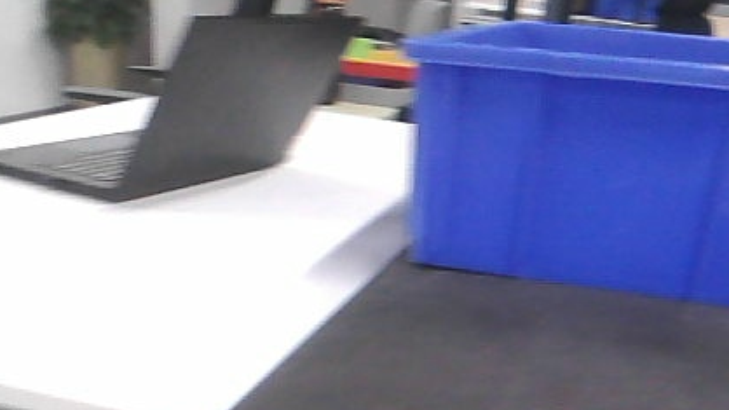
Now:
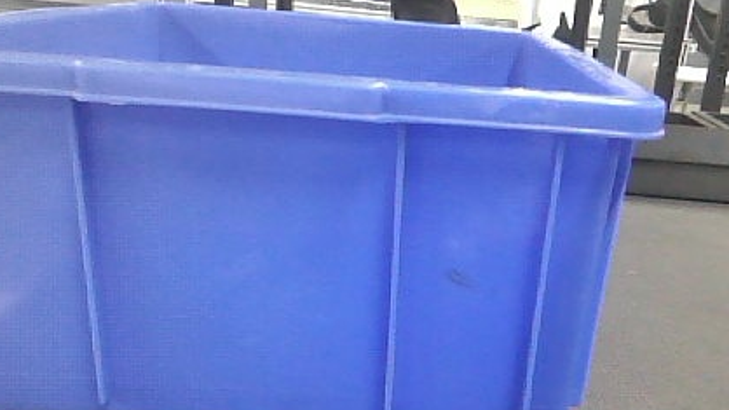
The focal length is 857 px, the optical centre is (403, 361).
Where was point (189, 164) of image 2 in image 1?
[603, 117]
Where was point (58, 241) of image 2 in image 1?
[516, 161]
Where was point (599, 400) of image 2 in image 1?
out of view
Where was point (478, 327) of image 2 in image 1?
out of view
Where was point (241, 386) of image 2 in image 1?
[605, 259]
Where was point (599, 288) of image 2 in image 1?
out of view
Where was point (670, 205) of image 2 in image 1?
out of view
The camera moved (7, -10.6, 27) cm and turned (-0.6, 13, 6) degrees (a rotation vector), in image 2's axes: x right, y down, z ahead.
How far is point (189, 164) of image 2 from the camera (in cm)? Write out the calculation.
Same point in image 1: (603, 117)
Lens distortion: small
With the camera's turn undone = (603, 117) rotated by (0.6, -13, -6) degrees = (379, 104)
Parallax in x = 379 − 189 = 190 px
Pixels from centre = 379 − 403 = -24 px
Depth = (focal length × move right − pixels from centre × move ahead) ÷ parallax = (857 × 7 − (-24) × 27) ÷ 190 = (5999 − (-648)) ÷ 190 = 6647 ÷ 190 = 35.0 cm
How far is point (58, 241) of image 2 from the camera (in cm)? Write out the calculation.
Same point in image 1: (516, 161)
Lens distortion: small
With the camera's turn undone = (516, 161) rotated by (0.6, -13, -6) degrees = (299, 151)
Parallax in x = 299 − 58 = 241 px
Pixels from centre = 299 − 403 = -104 px
Depth = (focal length × move right − pixels from centre × move ahead) ÷ parallax = (857 × 7 − (-104) × 27) ÷ 241 = (5999 − (-2808)) ÷ 241 = 8807 ÷ 241 = 36.5 cm
